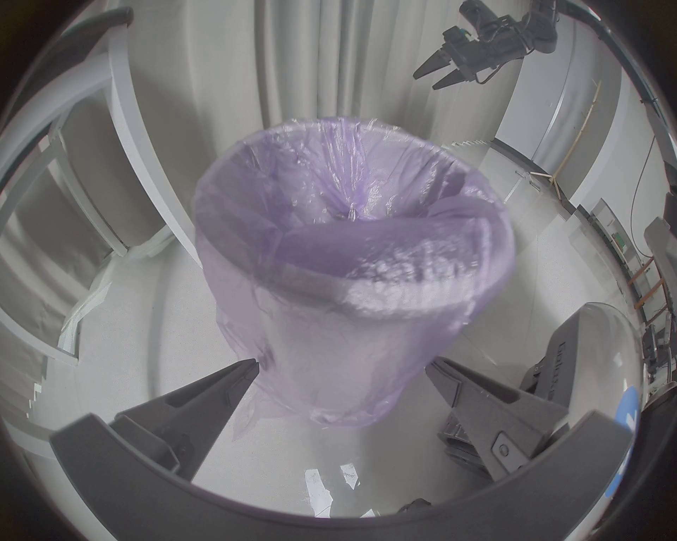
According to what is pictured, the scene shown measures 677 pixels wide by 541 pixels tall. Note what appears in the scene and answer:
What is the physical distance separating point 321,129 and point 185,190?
0.320 meters

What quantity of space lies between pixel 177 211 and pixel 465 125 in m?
1.585

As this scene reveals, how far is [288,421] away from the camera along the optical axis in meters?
0.200

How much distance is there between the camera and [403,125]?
58.4cm

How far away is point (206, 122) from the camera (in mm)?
249

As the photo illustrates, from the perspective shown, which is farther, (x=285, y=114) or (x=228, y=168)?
(x=285, y=114)

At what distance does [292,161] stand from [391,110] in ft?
2.104

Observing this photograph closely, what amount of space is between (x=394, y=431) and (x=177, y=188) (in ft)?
1.828

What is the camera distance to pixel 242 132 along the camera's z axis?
28.2 cm

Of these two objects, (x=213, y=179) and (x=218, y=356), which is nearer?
(x=213, y=179)

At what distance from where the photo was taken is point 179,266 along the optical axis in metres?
0.326

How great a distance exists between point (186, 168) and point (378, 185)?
377mm

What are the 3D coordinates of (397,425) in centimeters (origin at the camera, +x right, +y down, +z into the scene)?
(8.5, 21.6, 20.1)

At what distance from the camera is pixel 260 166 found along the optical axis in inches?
5.97

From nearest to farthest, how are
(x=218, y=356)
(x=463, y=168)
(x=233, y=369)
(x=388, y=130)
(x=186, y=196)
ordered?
(x=233, y=369) → (x=463, y=168) → (x=388, y=130) → (x=218, y=356) → (x=186, y=196)

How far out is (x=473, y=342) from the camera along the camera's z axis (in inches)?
10.84

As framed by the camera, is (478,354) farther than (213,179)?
Yes

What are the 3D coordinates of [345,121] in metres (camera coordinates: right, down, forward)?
(0.010, -0.173, 0.174)

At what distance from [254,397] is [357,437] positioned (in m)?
0.153

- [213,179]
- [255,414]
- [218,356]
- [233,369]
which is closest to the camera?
[233,369]

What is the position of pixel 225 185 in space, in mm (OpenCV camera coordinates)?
(-81, -63, 112)

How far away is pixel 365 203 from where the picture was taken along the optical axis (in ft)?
0.736

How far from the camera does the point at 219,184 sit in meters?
0.107
